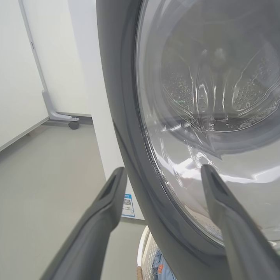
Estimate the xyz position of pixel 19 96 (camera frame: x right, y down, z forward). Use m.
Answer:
(-0.542, -0.196, 0.911)

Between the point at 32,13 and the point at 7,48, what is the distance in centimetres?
18.8

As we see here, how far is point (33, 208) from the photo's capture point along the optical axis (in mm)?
625

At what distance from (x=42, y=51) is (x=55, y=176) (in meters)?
0.595

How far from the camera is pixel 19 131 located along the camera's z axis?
937 millimetres

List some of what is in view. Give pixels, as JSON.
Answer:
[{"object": "small blue sticker", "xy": [128, 205]}]

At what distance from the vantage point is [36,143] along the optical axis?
3.128ft

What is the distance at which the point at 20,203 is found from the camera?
0.646 metres

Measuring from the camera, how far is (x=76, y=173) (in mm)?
756

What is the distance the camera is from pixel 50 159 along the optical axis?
843 mm

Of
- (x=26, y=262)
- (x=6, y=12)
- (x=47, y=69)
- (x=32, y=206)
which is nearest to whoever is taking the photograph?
(x=26, y=262)

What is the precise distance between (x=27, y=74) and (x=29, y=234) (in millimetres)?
720

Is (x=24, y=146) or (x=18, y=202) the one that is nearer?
(x=18, y=202)

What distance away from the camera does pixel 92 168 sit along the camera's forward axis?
30.50 inches

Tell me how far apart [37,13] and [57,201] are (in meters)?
0.789

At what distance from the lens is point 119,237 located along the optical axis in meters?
0.520

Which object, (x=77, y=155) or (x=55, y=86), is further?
(x=55, y=86)

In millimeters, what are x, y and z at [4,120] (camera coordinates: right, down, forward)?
(-575, -82, 864)
